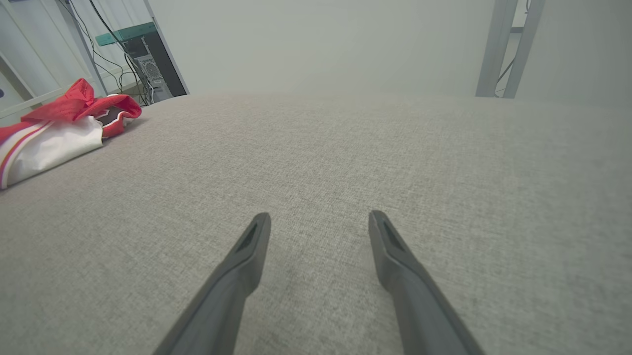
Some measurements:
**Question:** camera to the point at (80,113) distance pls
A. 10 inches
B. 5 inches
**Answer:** A

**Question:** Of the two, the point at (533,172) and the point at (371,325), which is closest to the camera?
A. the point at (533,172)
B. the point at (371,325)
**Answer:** B

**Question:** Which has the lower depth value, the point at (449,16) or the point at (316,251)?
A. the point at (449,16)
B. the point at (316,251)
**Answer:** B

